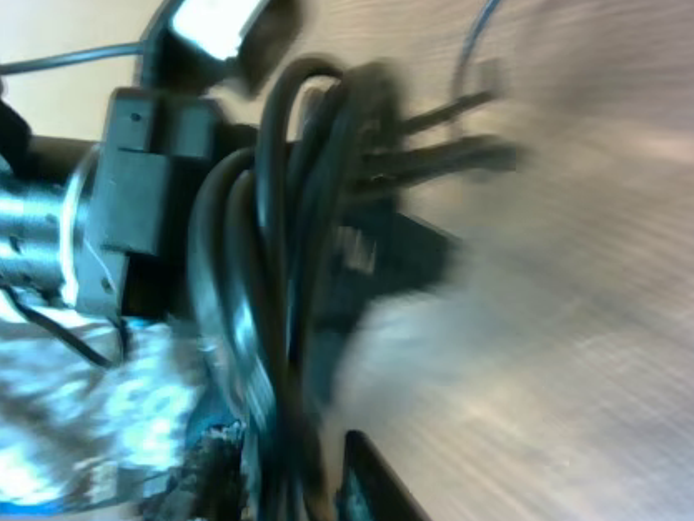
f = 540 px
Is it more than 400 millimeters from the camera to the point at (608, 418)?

no

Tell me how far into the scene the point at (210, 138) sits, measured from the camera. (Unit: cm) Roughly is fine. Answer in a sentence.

Relative to the camera, the point at (210, 138) sits at a depth of 14 centimeters.

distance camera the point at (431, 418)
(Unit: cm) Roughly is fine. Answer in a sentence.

From the lens, the point at (431, 418) is about 36 centimeters away.

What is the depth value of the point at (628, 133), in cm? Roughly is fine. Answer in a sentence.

The estimated depth of the point at (628, 133) from the camera is 26 centimeters.

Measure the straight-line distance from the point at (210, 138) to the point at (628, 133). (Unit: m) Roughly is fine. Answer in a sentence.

The point at (210, 138) and the point at (628, 133) sit about 0.20 meters from each other.

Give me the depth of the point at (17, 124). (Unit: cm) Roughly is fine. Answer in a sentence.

The distance between the lens and the point at (17, 124) is 16 centimeters.

